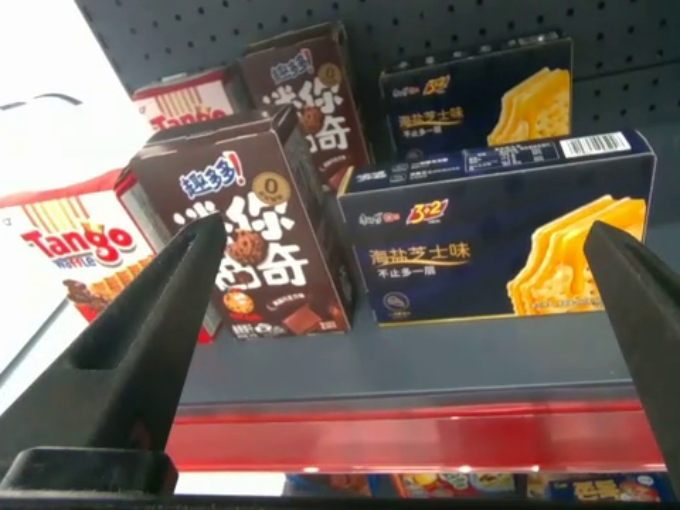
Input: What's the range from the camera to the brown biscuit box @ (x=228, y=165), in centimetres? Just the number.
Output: 24.3
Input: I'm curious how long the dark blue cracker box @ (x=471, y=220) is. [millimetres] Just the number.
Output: 155
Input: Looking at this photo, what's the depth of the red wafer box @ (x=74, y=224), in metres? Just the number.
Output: 0.279
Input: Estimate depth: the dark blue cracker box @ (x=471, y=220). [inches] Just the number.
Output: 10.0
